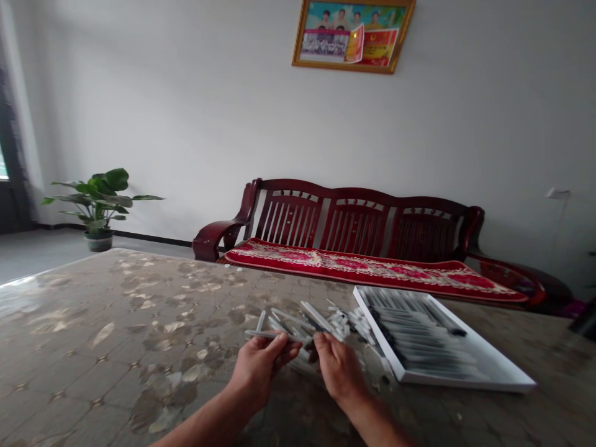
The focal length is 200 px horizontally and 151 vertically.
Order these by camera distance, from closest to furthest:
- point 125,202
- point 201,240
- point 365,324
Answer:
point 365,324
point 201,240
point 125,202

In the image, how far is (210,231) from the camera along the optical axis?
97.9 centimetres

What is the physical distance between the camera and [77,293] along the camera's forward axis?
48.0 centimetres

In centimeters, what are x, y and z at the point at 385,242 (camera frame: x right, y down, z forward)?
(65.9, 18.7, 148.8)

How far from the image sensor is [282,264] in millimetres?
1012

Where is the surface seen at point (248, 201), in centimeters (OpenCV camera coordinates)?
(-37.0, -22.3, 144.9)

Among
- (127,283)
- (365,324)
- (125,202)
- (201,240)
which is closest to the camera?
(365,324)

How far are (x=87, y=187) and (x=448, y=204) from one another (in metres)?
2.627

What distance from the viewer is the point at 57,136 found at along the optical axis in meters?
1.530

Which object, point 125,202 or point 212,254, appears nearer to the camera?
point 212,254

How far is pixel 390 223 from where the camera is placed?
4.857 ft

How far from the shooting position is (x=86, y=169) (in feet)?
5.268

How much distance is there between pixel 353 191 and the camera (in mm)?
1459

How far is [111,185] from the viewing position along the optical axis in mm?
1502

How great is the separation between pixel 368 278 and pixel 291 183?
0.976m

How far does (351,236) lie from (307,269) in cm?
63.5

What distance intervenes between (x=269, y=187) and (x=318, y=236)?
616 mm

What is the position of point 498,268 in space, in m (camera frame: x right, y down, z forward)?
(1.201, 0.359, 1.193)

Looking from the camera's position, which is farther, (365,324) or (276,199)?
(276,199)

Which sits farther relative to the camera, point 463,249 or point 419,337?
point 463,249

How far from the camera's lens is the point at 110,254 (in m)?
0.699

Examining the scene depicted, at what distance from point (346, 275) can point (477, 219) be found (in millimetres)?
1198

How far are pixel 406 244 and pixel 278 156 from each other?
1357 millimetres
